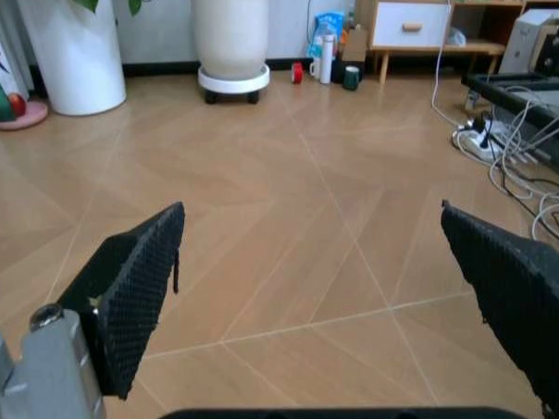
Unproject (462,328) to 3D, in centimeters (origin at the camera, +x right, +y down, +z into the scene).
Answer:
(43.6, 21.3, 70.7)

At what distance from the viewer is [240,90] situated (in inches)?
60.33

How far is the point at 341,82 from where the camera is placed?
1901 mm

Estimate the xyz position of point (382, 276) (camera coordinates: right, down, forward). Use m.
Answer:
(0.281, 0.135, 0.811)

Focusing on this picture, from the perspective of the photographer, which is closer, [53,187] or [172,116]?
[53,187]

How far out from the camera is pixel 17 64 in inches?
59.53

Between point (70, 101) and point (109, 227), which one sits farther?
point (70, 101)

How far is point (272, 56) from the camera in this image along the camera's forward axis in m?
2.021

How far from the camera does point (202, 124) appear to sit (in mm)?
1432

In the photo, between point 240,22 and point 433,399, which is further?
point 240,22

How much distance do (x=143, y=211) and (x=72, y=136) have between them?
0.631m

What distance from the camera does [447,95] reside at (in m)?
1.812

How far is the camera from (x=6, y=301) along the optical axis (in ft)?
2.342

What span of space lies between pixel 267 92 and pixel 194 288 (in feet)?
3.970

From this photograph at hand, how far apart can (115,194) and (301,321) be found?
28.52 inches

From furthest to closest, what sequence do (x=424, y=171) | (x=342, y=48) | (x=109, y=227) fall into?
(x=342, y=48), (x=424, y=171), (x=109, y=227)

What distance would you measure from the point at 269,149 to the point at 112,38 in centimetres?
90.4

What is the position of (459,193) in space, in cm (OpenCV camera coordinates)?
(66.1, -4.3, 108.9)

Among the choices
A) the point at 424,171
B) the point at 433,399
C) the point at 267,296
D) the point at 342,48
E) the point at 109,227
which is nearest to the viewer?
the point at 433,399

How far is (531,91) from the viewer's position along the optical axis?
4.768ft

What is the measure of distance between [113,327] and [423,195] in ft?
3.790

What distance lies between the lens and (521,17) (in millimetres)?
1808

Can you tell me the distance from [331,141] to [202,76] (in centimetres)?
73.4
